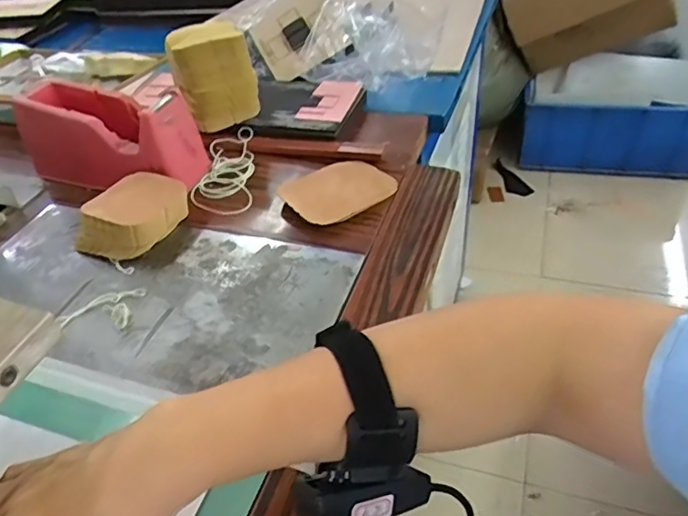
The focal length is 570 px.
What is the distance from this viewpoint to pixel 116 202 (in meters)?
0.514

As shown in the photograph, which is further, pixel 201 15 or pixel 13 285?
pixel 201 15

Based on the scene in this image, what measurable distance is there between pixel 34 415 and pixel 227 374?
13.5cm

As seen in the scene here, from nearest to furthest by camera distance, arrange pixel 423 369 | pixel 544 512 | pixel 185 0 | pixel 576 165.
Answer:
1. pixel 423 369
2. pixel 185 0
3. pixel 544 512
4. pixel 576 165

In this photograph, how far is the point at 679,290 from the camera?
1863mm

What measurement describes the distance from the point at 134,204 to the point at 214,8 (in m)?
0.542

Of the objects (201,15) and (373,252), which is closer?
(373,252)

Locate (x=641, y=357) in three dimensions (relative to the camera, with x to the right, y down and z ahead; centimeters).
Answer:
(14.5, 4.9, 28.8)

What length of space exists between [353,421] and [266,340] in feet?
0.537

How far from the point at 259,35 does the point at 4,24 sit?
0.551 metres

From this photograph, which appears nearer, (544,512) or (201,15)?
(201,15)

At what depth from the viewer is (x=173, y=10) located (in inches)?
37.42

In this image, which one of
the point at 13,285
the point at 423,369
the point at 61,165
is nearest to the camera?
the point at 423,369

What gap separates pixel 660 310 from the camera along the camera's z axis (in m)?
0.298

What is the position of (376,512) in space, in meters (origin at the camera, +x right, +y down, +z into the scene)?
(0.017, 0.136, 0.303)

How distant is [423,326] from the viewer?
0.291 meters

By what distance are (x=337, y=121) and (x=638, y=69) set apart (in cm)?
205.0

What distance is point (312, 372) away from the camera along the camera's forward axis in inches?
11.09

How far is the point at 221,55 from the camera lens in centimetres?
58.7

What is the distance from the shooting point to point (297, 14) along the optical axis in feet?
2.399

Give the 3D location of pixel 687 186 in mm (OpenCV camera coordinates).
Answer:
(1230, -256, 2125)

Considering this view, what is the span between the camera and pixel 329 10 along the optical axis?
2.309ft

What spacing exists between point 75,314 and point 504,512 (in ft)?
2.892
